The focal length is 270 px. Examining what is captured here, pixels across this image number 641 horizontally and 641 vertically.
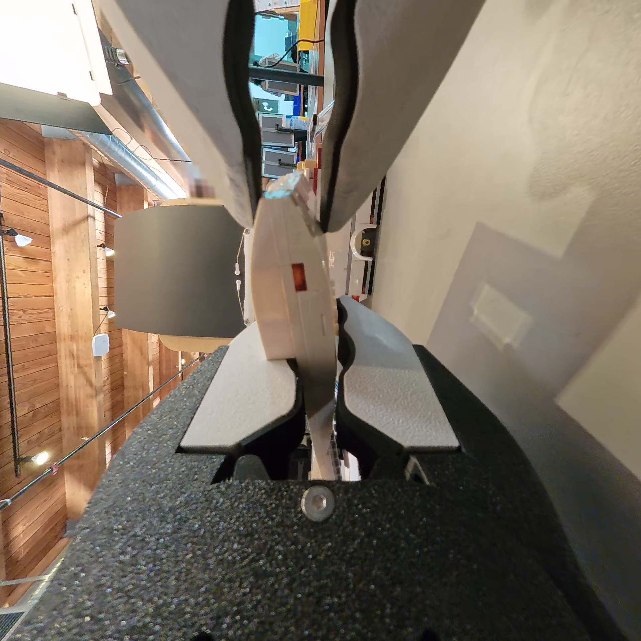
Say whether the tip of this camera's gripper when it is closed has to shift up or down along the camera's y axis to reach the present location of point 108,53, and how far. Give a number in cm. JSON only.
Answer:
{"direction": "up", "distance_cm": 57.8}

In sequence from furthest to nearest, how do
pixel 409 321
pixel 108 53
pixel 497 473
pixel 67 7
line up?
pixel 108 53
pixel 67 7
pixel 409 321
pixel 497 473

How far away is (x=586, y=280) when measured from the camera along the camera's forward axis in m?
0.076

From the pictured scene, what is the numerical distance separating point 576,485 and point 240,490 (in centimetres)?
9.5

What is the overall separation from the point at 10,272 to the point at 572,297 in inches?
151.17

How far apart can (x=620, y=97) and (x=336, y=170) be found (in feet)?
0.252

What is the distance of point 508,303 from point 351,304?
6.0 centimetres

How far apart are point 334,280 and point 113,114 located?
14.247ft

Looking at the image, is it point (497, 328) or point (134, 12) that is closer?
point (134, 12)

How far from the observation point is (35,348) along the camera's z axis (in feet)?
9.091

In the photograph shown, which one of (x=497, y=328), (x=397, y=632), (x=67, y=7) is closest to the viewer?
(x=397, y=632)

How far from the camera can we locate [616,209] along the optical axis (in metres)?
0.070

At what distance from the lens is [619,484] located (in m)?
0.068

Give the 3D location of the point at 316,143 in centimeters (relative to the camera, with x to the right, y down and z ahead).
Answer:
(-0.4, -22.3, 33.9)

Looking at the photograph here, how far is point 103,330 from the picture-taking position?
3.685 meters

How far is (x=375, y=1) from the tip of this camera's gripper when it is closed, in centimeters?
10.8

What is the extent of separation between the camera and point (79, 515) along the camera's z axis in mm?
3197

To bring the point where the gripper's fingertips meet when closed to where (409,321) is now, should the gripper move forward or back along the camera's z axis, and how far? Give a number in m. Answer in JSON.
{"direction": "forward", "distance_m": 0.039}

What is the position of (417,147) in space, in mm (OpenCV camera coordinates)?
(63, -114, 176)

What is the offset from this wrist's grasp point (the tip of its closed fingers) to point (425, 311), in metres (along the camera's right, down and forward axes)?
(0.064, 0.004, 0.019)

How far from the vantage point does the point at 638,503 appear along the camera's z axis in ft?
0.212

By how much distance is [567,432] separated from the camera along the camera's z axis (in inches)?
3.18

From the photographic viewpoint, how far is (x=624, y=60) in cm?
6.9

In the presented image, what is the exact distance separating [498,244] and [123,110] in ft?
14.753

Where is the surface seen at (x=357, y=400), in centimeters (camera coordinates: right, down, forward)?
(1.0, 2.2, 7.5)

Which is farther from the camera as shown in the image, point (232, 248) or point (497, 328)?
point (232, 248)
